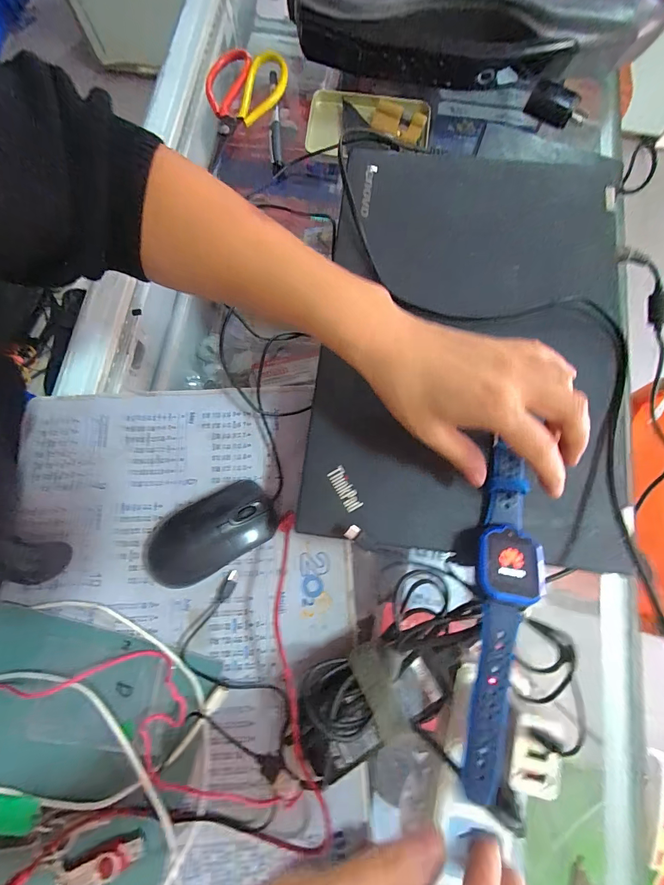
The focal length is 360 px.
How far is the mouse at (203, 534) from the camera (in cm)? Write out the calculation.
Opposite edges: (147, 573), (270, 497)
Real size ~ 11.8 cm
Size in the image = sqrt((270 - 147)**2 + (573 - 497)**2) = 145 px
Depth = focal length * real size / size in the image = 360 * 11.8 / 145 = 29.3 cm
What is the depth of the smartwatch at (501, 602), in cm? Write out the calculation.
Opposite edges: (513, 453), (490, 808)
Real size ~ 22.0 cm
Size in the image = sqrt((513 - 490)**2 + (808 - 453)**2) = 356 px
Depth = focal length * real size / size in the image = 360 * 22.0 / 356 = 22.2 cm
